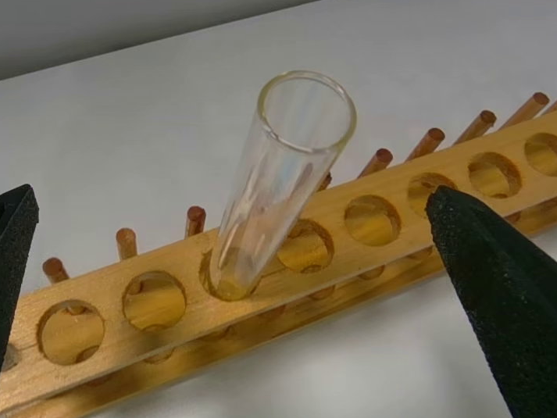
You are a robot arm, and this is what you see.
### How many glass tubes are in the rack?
There is one glass tube in the rack.

### With pixel (555, 372) as zero, what's the depth of pixel (382, 96)? No need to be exact.
approx. 0.27 m

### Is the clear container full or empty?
Empty

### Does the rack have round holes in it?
Yes, it does.

### What's the camera depth reading for the spot @ (278, 175)? No need to be exact.
approx. 0.10 m

